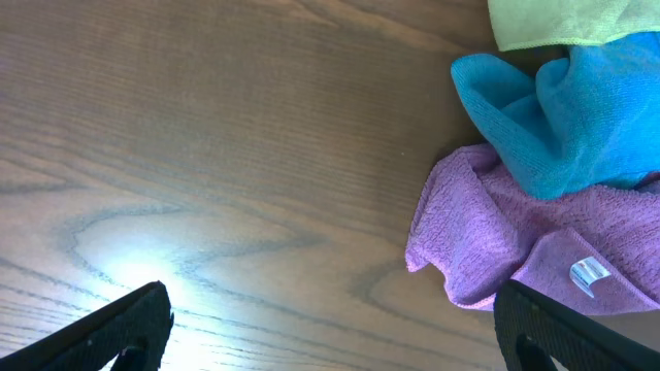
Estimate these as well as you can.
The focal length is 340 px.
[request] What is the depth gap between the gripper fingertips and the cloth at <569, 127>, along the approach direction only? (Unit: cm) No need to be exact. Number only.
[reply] 16
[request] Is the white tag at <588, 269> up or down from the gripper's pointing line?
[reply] down
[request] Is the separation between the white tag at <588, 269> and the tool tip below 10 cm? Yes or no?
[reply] No
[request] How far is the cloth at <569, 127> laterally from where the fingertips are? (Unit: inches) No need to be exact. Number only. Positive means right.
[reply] 7
